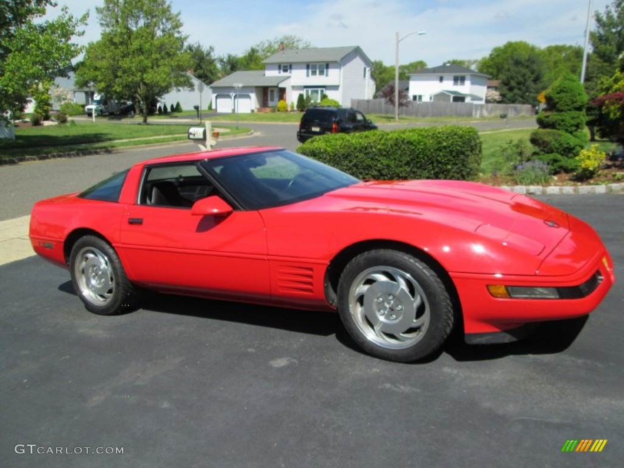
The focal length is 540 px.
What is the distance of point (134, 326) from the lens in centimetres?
455

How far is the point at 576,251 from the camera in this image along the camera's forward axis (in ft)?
10.9

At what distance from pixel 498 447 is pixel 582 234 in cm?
172

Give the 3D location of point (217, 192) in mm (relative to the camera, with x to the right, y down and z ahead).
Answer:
(-745, -323, 4266)

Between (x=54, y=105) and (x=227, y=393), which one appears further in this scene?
(x=54, y=105)

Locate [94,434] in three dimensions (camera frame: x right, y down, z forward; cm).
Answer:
(-120, 110, 298)

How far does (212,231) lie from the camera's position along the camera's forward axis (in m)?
4.09

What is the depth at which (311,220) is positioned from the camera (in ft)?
12.3

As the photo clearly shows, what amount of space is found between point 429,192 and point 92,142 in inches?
830

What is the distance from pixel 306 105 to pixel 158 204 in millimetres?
53223

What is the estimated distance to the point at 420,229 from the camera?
336 centimetres

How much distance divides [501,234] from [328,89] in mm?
61213

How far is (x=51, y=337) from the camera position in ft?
14.5

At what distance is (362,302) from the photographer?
3584 millimetres

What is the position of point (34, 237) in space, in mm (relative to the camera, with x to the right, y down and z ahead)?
(-2632, 32, 5148)

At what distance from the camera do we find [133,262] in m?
4.53

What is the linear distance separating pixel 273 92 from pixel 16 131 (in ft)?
130

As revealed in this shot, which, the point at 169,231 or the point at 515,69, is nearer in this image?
the point at 169,231

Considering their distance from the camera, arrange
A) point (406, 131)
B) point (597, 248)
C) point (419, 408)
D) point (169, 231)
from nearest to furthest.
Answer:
point (419, 408) < point (597, 248) < point (169, 231) < point (406, 131)

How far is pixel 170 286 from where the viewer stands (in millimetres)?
4426

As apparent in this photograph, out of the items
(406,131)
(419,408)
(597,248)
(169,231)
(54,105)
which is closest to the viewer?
(419,408)

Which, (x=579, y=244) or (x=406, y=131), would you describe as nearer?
(x=579, y=244)

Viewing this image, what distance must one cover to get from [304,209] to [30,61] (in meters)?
15.5
